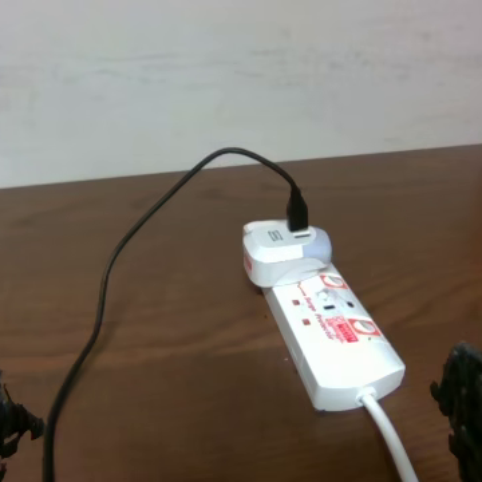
the socket at [336, 328] camera range:
310mm.
the socket at [336, 328] lateral offset from jaws:
90mm right.
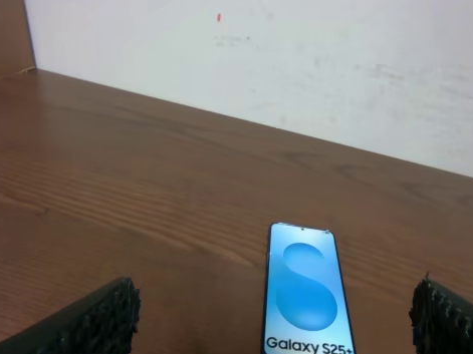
the phone at [304, 292] camera range:
298mm.
the phone at [304, 292] lateral offset from jaws:
24mm right.
